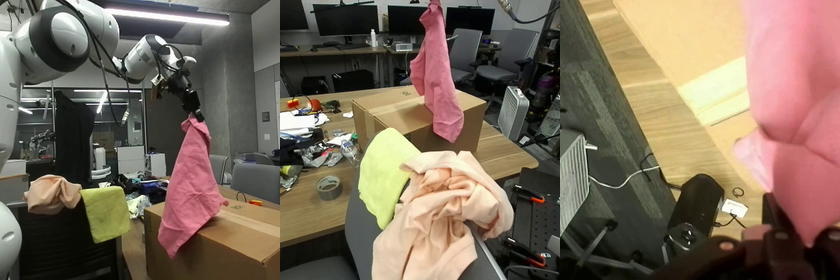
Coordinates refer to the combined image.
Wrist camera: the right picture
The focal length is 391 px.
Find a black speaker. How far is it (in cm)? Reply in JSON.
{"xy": [697, 207], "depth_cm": 95.2}
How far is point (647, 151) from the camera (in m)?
2.039
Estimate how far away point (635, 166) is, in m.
2.137
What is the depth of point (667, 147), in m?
0.986
